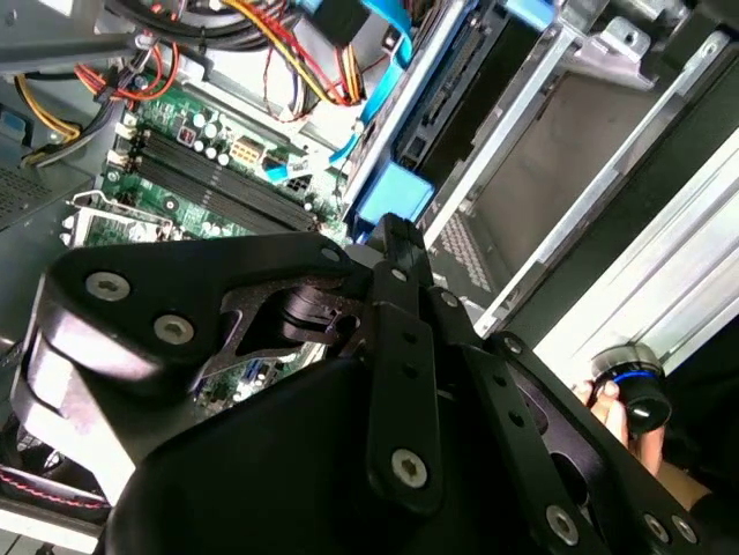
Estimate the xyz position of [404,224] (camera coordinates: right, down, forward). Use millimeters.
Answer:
(13, -17, 159)

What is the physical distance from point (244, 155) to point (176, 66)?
0.067 meters

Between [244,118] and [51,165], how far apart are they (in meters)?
0.146

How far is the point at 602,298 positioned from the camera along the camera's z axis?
400 millimetres

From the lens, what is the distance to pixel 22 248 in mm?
286

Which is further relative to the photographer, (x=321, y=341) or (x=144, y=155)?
(x=144, y=155)

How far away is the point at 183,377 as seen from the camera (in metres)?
0.070

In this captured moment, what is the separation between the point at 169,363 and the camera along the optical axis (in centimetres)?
6.7

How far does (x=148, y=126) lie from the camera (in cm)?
31.2

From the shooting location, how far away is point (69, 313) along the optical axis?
0.213 feet

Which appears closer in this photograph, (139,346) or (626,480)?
(139,346)

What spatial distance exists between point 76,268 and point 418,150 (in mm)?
142

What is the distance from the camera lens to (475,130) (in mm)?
180

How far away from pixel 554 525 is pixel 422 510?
0.072 feet

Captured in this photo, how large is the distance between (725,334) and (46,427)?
1.729 ft

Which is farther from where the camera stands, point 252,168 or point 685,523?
point 252,168

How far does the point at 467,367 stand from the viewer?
96mm

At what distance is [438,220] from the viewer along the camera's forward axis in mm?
197

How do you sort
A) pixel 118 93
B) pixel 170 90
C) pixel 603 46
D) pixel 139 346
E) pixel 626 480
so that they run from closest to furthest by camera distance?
1. pixel 139 346
2. pixel 626 480
3. pixel 603 46
4. pixel 118 93
5. pixel 170 90

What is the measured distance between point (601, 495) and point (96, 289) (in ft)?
0.331

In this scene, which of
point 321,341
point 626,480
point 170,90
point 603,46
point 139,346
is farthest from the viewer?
point 170,90

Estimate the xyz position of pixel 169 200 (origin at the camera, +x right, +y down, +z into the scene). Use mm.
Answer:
(-148, -56, 340)

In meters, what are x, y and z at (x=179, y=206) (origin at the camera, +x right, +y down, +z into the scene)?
(-0.142, -0.052, 0.343)
